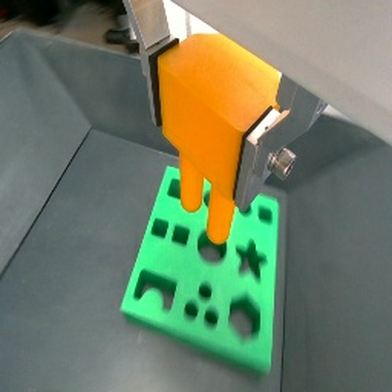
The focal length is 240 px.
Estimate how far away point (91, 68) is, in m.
0.53
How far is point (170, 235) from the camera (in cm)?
42.5
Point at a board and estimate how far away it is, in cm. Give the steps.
Pixel: (169, 278)
Edge pixels: (142, 243), (274, 287)
Size in the image = √((274 - 142)² + (287 - 243)²) = 139 px
Actual size ≈ 22.8 cm
Distance from the camera = focal length · actual size / size in the image = 240 · 22.8 / 139 = 39.4 cm
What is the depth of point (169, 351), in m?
0.39
